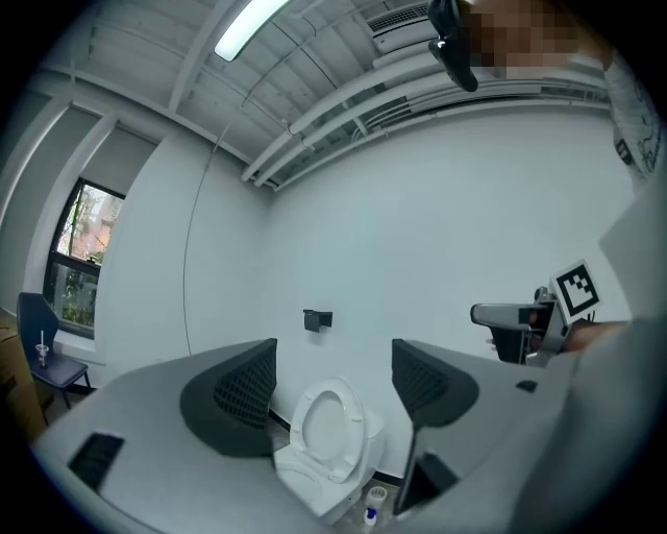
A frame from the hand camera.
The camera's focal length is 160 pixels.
Q1. Is the spot at pixel column 314, row 201 or is the spot at pixel column 405, row 193 the farther one from the camera?
A1. spot at pixel column 314, row 201

Q2. If you measured from the camera, would the spot at pixel column 233, row 310 or the spot at pixel column 423, row 305 be closer?
A2. spot at pixel column 423, row 305

Q3. Compute the depth of the spot at pixel column 442, row 295 in camera coordinates. I need it in metres.
A3. 0.666

